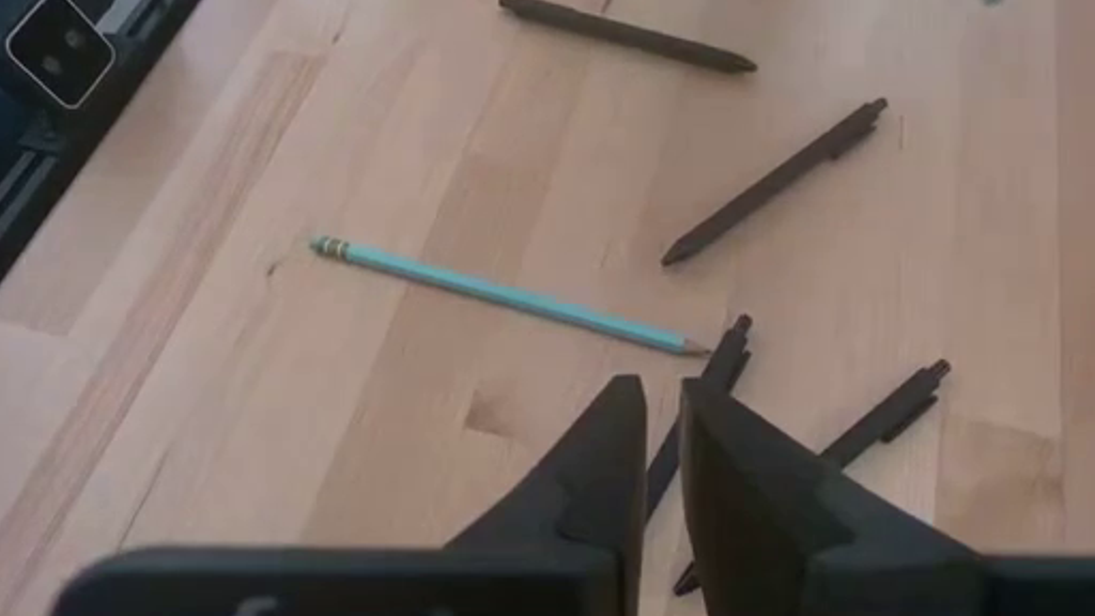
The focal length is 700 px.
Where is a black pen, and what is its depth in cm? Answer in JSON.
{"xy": [540, 11], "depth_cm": 37.9}
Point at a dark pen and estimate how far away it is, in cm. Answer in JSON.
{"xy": [912, 401], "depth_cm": 28.1}
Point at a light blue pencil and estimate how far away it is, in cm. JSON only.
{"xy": [520, 300], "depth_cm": 30.5}
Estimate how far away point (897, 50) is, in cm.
37.0
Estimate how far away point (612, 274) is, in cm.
31.3
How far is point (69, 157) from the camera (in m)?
0.342
